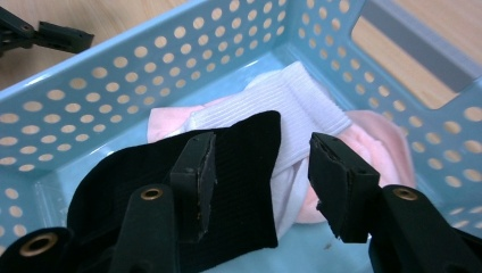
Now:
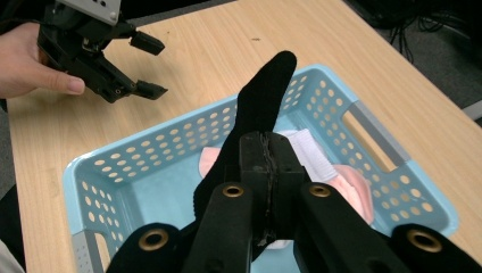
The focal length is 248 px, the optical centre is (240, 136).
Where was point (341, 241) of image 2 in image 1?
on the gripper
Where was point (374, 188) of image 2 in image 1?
[414, 138]
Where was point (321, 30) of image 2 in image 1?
out of view
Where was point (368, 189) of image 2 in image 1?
[404, 141]
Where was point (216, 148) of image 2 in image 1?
[171, 108]
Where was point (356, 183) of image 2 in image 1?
[383, 135]
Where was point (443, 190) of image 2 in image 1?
out of view
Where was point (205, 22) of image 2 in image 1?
out of view
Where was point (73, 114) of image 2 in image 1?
out of view
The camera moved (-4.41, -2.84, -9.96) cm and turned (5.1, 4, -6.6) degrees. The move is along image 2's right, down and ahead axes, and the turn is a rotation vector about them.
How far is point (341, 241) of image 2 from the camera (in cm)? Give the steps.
Match in image 1: it moves with the camera, so can't triangulate
Estimated depth: about 5.3 cm
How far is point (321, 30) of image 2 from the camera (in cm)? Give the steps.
Match in image 1: out of view, so can't triangulate
Estimated depth: about 45.1 cm
